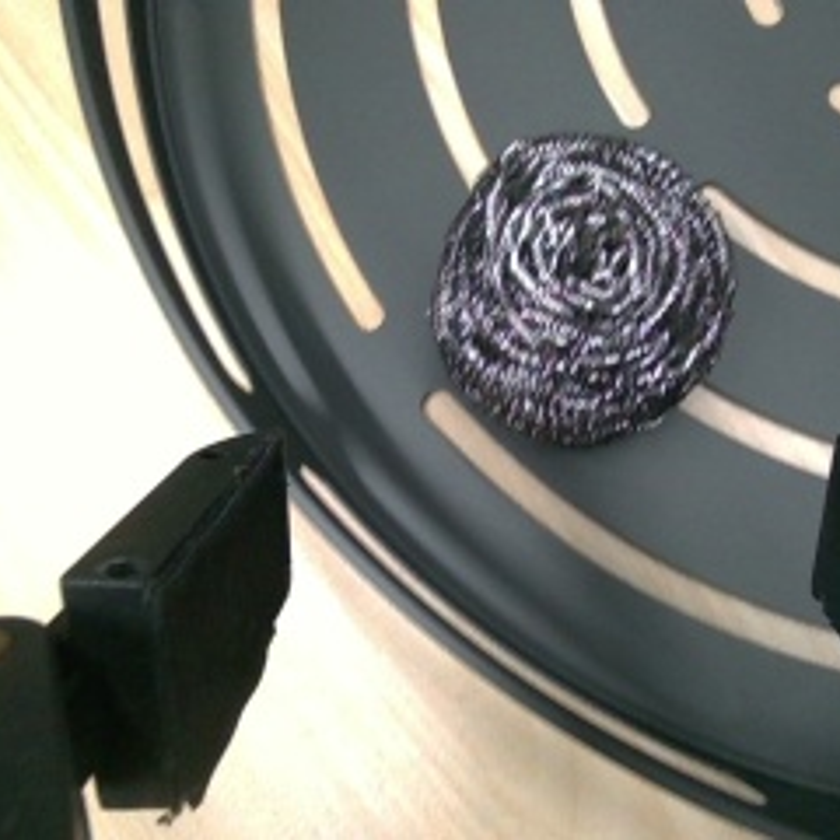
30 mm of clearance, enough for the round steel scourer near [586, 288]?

No.

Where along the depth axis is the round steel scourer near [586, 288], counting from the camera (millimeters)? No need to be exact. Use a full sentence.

The estimated depth of the round steel scourer near [586, 288] from the camera is 141 mm.

